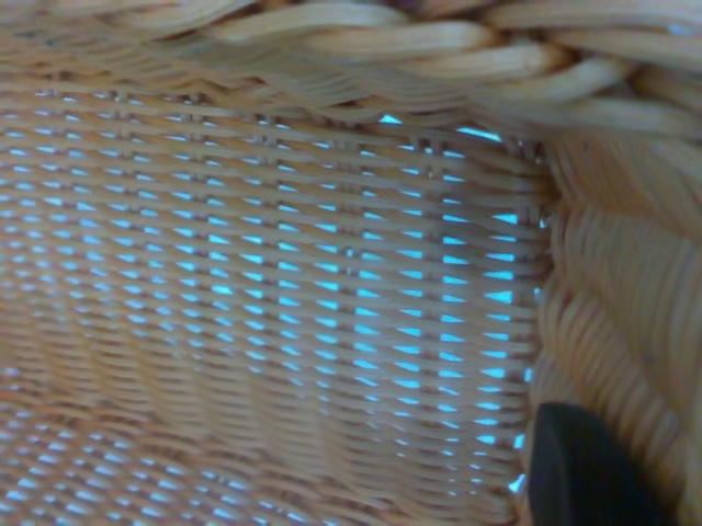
the spot at (622, 473)–the spot at (564, 456) distance (m)	0.01
more distant: the spot at (548, 449) or the spot at (597, 490)	spot at (548, 449)
the spot at (578, 464) range from camera (m)	0.10
estimated depth of the spot at (564, 456) (m)	0.10
